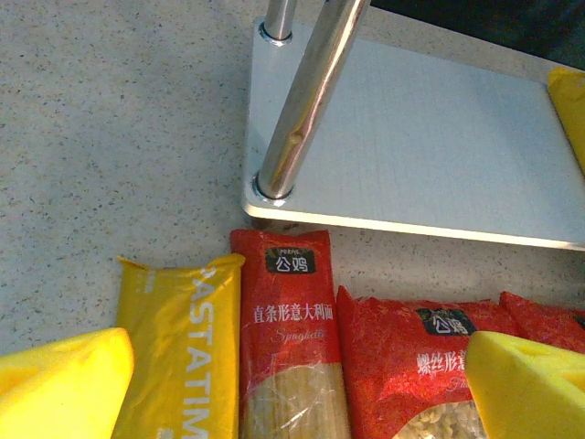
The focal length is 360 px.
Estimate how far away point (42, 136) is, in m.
0.292
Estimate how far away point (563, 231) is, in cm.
31.5
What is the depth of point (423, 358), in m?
0.247
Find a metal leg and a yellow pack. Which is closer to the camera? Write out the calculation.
Metal leg: pixel (340, 18), depth ~ 15.3 cm
Yellow pack: pixel (177, 313), depth ~ 24.0 cm
Depths: 15.3 < 24.0
Answer: metal leg
